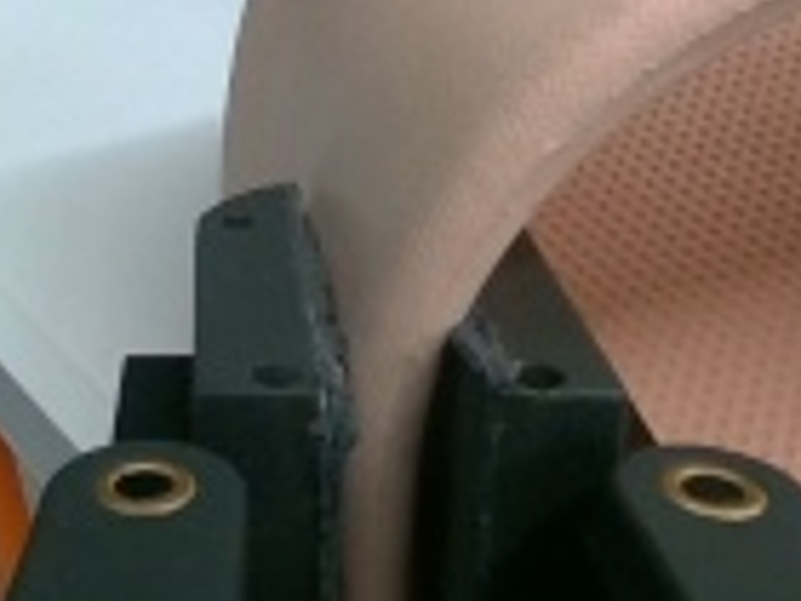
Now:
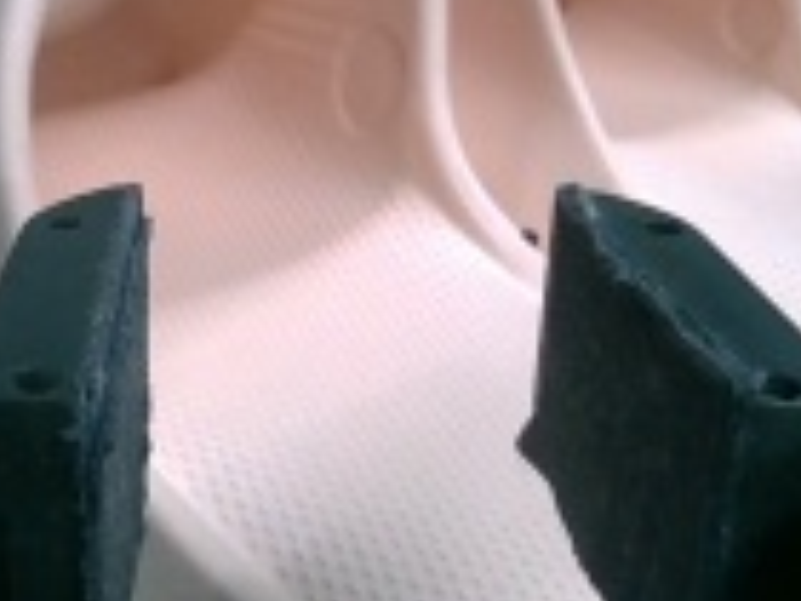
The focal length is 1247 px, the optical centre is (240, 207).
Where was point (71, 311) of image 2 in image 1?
on the gripper
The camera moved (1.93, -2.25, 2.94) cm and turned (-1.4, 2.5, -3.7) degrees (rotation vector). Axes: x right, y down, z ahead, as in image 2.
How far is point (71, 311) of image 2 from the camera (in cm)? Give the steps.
Match in image 1: it moves with the camera, so can't triangulate
Depth by eye ≈ 7.8 cm
